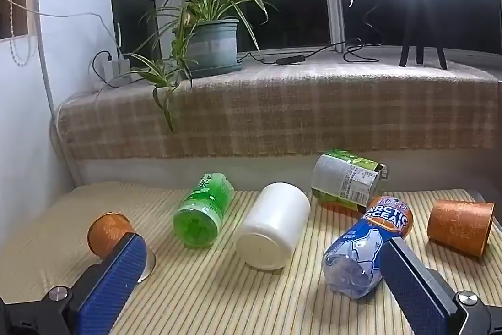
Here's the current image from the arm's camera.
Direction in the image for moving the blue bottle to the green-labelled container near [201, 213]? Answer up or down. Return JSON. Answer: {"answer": "up"}
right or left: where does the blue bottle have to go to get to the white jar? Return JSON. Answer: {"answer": "left"}
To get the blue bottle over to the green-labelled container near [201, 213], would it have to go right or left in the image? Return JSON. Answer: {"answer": "left"}
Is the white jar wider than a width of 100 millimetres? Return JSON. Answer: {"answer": false}
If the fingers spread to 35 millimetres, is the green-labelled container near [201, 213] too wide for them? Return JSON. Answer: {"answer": true}
